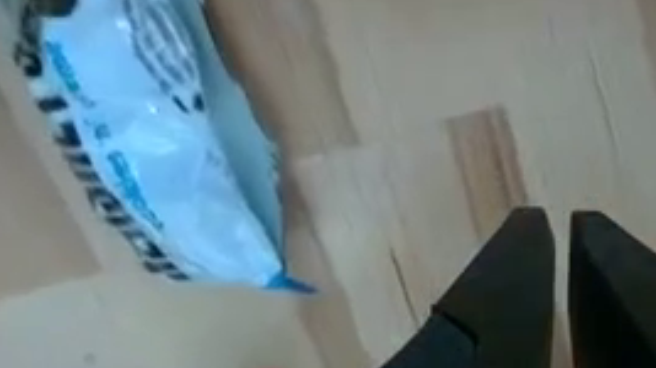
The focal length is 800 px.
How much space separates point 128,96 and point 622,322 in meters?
0.089

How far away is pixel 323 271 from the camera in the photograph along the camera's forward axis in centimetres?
17.2

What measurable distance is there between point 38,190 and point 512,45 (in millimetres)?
94

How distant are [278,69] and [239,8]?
1.3cm

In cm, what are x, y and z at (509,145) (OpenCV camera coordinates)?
(3.6, -0.7, 15.5)

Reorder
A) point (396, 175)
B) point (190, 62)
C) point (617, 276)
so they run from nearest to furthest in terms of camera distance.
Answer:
1. point (617, 276)
2. point (190, 62)
3. point (396, 175)

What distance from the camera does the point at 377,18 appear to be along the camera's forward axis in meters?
0.144

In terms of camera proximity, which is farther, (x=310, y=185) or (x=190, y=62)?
(x=310, y=185)

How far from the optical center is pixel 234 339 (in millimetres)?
183

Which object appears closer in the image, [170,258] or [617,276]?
[617,276]

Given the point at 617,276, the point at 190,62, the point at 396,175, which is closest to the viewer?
the point at 617,276

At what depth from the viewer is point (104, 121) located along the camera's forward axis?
0.453 feet

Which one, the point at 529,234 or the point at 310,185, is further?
the point at 310,185

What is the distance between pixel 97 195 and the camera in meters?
0.147

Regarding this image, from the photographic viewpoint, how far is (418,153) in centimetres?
15.7

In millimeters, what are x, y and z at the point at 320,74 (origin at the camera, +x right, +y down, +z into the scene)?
(-1, -20, 150)

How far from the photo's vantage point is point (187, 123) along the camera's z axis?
14.0cm

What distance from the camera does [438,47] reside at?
0.477 feet

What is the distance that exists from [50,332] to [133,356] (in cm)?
1.7

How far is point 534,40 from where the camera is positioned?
14.3 centimetres

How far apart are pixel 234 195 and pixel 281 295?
3.8cm

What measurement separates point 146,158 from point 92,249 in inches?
1.58

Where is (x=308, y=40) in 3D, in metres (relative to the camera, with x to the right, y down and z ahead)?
(-0.003, -0.026, 0.147)
